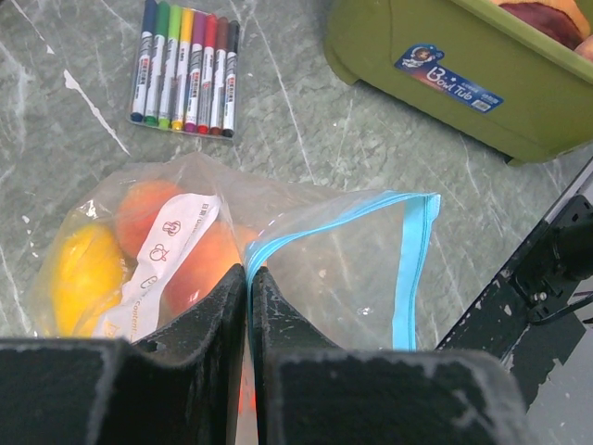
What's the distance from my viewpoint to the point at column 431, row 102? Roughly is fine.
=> Close to 46 cm.
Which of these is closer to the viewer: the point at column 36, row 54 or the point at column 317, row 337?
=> The nearer one is the point at column 317, row 337.
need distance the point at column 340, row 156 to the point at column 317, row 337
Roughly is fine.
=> About 37 cm apart.
